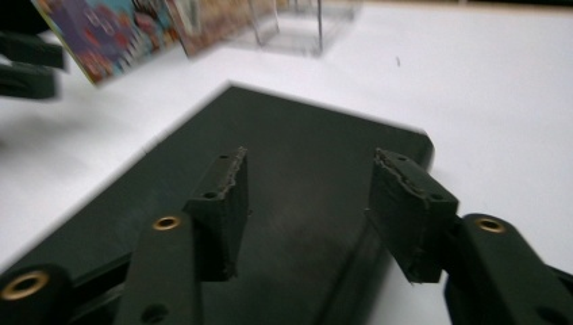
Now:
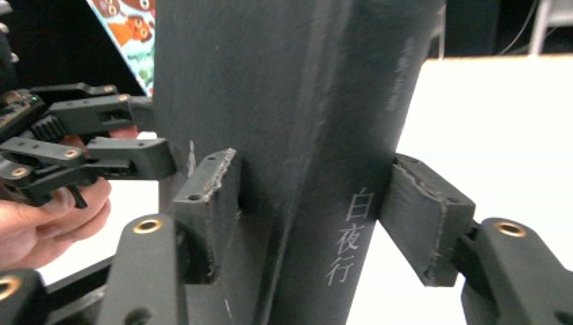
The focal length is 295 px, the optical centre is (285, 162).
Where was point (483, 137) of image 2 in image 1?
[388, 65]
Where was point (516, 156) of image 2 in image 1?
[412, 81]
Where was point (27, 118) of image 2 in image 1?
out of view
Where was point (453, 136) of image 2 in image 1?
[363, 62]
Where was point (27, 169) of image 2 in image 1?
out of view
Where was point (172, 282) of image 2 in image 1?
on the gripper
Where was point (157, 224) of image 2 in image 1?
on the gripper
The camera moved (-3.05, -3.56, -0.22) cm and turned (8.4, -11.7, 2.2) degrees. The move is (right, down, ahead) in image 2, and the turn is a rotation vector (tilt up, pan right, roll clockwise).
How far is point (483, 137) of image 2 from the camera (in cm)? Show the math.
Same point in image 1: (388, 65)
Lens distortion: small
With the camera's turn undone = (388, 65) rotated by (-8.4, 11.7, -2.2) degrees = (453, 99)
Shift in y = 99 - 137 = -38 px
Pixels from centre = 99 - 162 = -63 px
Depth = (focal length · move down - pixels from centre · move ahead) / shift = (295 · (-3.56) - (-63) · (-0.22)) / (-38) = (-1050.2 - 13.86) / (-38) = -1064.06 / (-38) = 28.0 cm
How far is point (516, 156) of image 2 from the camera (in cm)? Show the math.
Same point in image 1: (412, 81)
Lens distortion: small
With the camera's turn undone = (412, 81) rotated by (-8.4, 11.7, -2.2) degrees = (483, 113)
Shift in y = 113 - 156 = -43 px
Pixels from centre = 113 - 162 = -49 px
Depth = (focal length · move down - pixels from centre · move ahead) / shift = (295 · (-3.56) - (-49) · (-0.22)) / (-43) = (-1050.2 - 10.78) / (-43) = -1060.98 / (-43) = 24.7 cm
